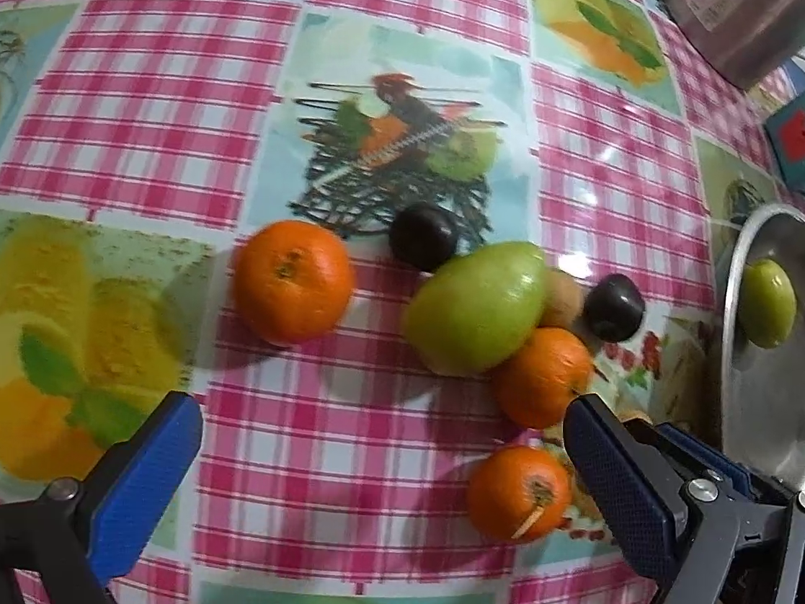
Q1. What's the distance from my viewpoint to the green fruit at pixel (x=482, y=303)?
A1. roughly 131 millimeters

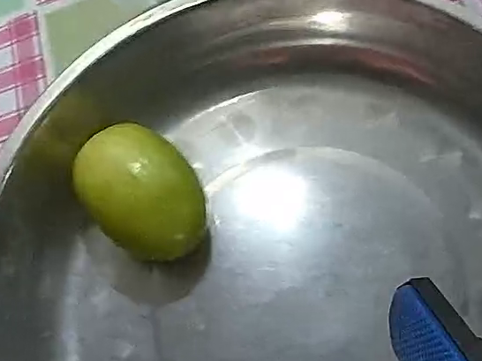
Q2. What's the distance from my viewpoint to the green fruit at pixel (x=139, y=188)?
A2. roughly 174 millimeters

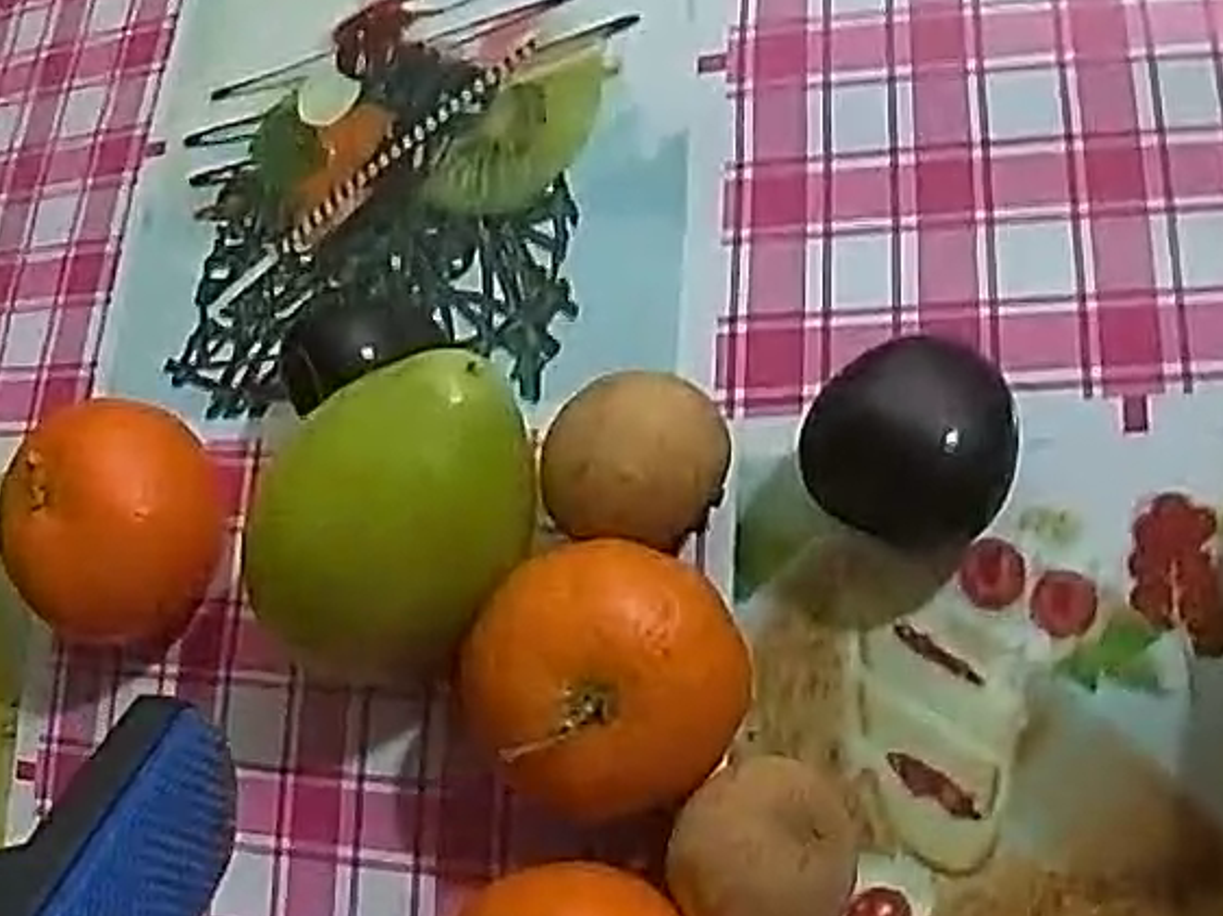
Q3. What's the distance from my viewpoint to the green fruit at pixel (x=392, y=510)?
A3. roughly 167 millimeters

